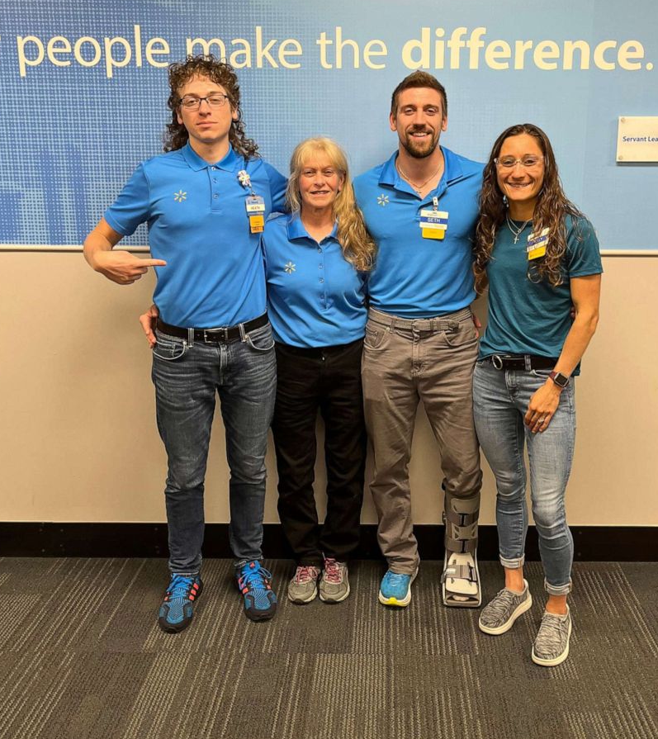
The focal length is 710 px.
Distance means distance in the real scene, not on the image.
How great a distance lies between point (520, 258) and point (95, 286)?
1515mm

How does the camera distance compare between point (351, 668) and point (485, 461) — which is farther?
point (485, 461)

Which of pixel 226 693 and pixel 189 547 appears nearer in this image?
pixel 226 693

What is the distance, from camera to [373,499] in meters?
2.55

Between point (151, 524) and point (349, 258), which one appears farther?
point (151, 524)

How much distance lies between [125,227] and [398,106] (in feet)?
3.07

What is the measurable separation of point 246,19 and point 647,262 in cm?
161

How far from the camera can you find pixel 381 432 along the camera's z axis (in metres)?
2.41

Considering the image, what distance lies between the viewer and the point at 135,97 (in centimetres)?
242

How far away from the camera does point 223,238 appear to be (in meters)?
2.15

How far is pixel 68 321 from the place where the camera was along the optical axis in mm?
2637

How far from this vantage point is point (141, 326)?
8.60 ft

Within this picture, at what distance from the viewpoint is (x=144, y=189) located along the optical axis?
219cm

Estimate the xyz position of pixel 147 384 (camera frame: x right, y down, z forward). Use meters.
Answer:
(-0.68, 0.06, 2.68)

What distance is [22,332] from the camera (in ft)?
8.71

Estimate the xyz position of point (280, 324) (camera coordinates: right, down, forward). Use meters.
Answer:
(-0.16, -0.15, 2.36)

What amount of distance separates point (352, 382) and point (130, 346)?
0.87m

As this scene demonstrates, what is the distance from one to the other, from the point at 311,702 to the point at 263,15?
7.04ft

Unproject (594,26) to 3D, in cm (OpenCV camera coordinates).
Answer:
(87, -113, 231)

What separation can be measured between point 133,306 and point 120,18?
0.97m

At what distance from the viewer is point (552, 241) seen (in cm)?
194
